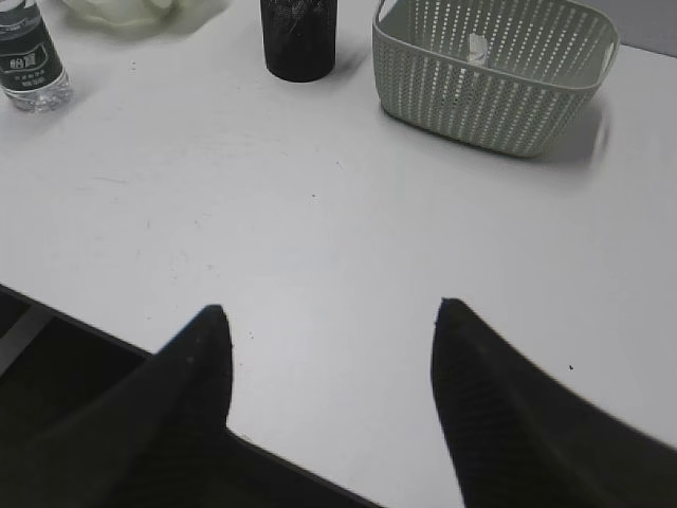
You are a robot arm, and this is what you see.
**Question:** Is the basket seen at (506, 100) on the left or right of the gripper as seen in the photo?
**Answer:** Right.

**Question:** how far forward along the gripper's pointing direction is the basket seen at (506, 100) relative to the finger tips
Report lengths in mm.
**Answer:** Approx. 333 millimeters.

